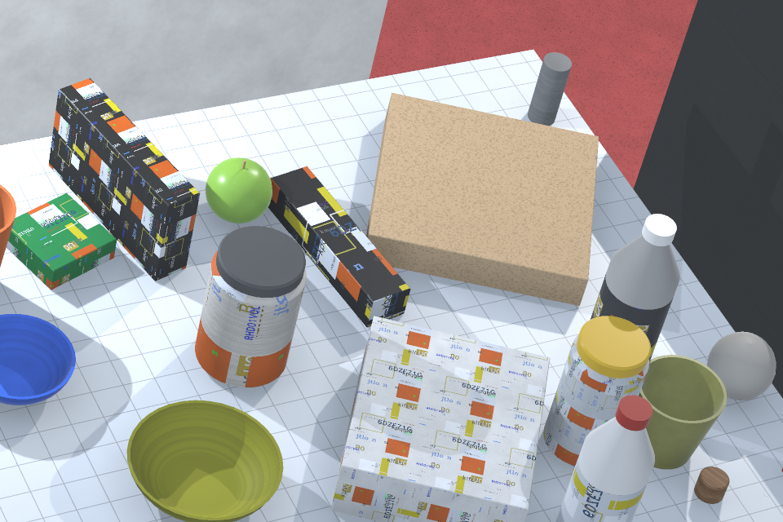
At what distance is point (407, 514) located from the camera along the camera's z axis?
8.070 feet

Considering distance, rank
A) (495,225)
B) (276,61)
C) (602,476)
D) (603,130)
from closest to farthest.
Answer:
1. (602,476)
2. (495,225)
3. (276,61)
4. (603,130)

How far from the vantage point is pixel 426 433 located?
8.118 ft

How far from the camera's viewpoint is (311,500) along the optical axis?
247.6cm

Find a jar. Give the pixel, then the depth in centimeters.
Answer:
(250, 307), 247.5 centimeters

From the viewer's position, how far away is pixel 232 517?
2395 mm

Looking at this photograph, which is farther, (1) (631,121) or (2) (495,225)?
(1) (631,121)

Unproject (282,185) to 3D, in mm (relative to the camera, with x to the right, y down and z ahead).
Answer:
(-108, -75, 2709)

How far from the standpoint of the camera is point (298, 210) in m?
2.689

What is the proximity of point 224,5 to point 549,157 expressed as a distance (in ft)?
1.828

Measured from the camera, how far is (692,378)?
258.7 cm

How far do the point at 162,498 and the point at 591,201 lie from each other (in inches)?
23.46

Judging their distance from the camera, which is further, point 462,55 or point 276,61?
point 462,55

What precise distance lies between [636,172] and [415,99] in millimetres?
1514

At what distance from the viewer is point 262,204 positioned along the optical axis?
268.4 centimetres

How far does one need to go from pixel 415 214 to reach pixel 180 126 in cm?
27.0

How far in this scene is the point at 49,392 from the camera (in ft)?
8.090

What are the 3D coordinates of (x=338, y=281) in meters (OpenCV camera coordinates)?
(-0.052, 0.020, 2.663)
